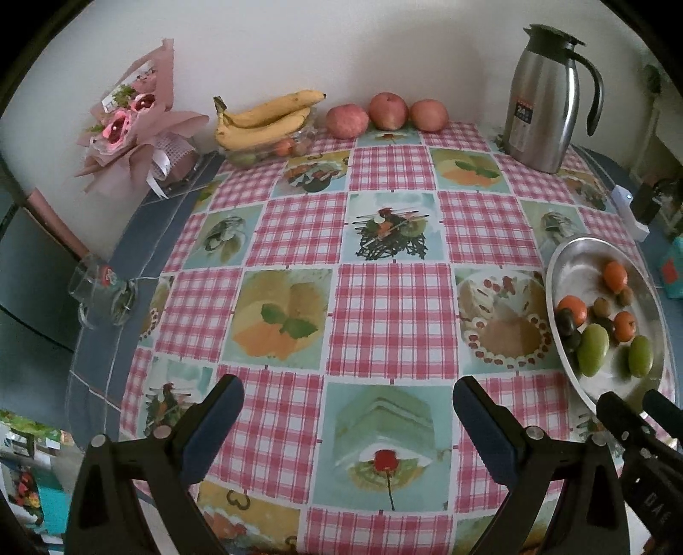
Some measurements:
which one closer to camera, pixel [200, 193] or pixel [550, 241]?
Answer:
Pixel [550, 241].
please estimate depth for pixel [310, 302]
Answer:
About 27.4 centimeters.
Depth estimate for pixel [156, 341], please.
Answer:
About 28.6 centimeters.
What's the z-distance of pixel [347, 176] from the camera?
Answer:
About 36.0 centimeters.
